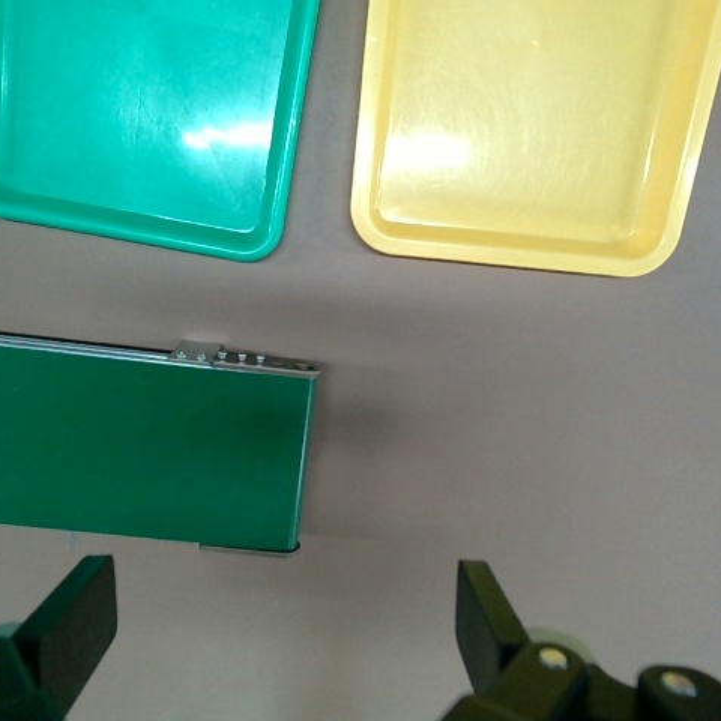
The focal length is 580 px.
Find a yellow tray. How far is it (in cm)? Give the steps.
Pixel: (533, 128)
Opposite edges: (361, 109), (702, 140)
Apparent span = √((702 - 361)² + (140 - 109)²) = 342 px
Physical span ≈ 26.2 cm
Depth = focal length · physical span / apparent span = 580 · 26.2 / 342 = 44.4 cm
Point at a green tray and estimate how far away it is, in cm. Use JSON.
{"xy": [137, 120], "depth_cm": 45.6}
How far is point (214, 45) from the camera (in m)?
0.443
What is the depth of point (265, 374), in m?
0.440
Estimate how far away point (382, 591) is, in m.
0.569
